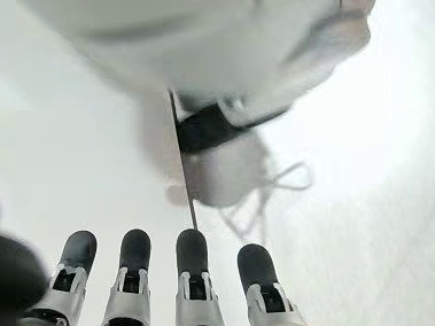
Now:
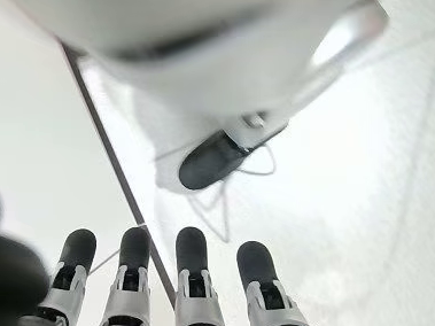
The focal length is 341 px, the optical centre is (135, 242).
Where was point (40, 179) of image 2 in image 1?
out of view
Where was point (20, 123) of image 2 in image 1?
out of view
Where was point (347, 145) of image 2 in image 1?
out of view
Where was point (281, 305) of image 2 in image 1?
on the gripper
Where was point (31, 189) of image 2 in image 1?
out of view
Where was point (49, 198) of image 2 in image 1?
out of view
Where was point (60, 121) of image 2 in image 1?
out of view
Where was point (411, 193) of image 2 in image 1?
out of view
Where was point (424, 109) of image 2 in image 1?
out of view
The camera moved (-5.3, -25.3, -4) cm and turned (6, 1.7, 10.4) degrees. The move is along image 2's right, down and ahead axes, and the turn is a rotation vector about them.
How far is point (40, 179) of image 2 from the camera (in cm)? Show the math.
Same point in image 1: out of view, so can't triangulate
Depth ≈ 36.8 cm
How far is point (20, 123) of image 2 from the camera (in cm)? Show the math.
Same point in image 1: out of view, so can't triangulate
Depth ≈ 36.7 cm
